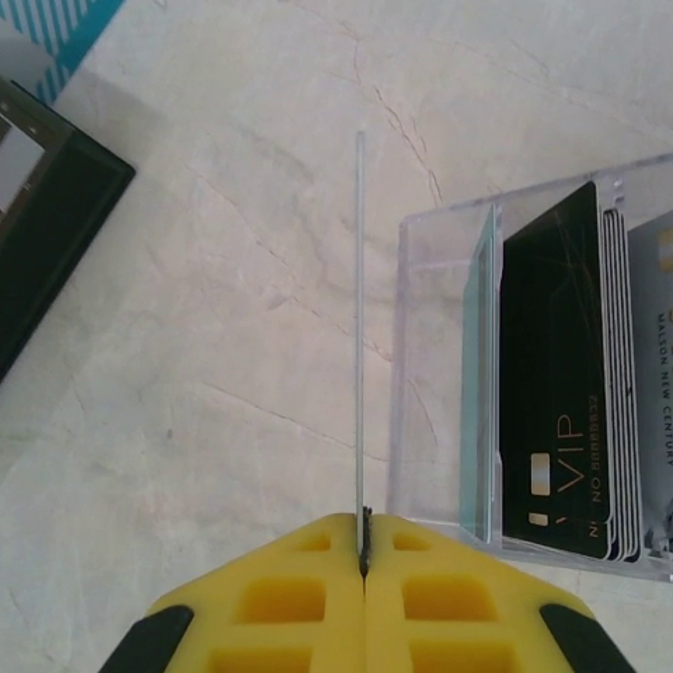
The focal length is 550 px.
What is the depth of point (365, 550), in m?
0.075
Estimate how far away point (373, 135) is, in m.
0.255
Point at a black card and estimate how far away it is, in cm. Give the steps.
Position in the image: (553, 428)
Edge pixels: (545, 214), (557, 547)
Apparent span = sqrt((557 - 545)^2 + (547 - 214)^2) = 333 px
Actual span ≈ 9.0 cm
Depth = focal length * actual span / apparent span = 550 * 9.0 / 333 = 14.9 cm
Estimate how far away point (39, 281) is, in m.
0.312
